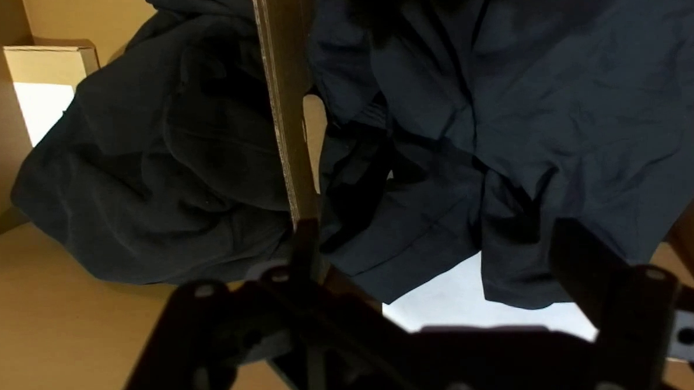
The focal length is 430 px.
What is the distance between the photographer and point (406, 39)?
0.320 meters

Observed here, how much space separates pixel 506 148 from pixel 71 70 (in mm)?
597

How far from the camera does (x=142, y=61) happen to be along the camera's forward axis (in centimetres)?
49.6

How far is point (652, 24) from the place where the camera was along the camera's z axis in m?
0.288

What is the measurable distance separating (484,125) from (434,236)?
0.096 meters

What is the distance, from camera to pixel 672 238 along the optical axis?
0.479 metres

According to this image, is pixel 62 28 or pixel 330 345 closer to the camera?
pixel 330 345

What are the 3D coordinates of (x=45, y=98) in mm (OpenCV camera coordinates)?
(-441, -141, 639)

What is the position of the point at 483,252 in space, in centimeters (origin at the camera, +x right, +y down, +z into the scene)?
(10.6, 4.4, 32.9)

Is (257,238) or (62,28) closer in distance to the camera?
(257,238)

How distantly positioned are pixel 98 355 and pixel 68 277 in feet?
0.457

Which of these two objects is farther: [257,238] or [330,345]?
[257,238]

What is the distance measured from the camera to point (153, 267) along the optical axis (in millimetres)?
465

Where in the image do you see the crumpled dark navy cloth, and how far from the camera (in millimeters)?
[542, 100], 297 millimeters

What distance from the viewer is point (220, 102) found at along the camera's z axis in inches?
16.66

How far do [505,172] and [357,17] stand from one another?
0.530 feet

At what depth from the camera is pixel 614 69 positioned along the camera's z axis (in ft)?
0.950

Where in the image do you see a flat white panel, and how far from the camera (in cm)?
(449, 292), 38.7 cm

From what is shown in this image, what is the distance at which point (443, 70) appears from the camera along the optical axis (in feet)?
1.110
